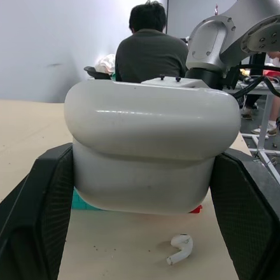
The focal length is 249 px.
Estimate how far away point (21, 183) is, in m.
0.07
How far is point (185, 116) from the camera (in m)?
0.07
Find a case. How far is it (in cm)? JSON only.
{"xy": [153, 145], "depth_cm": 7.5}
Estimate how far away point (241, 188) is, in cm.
7.1
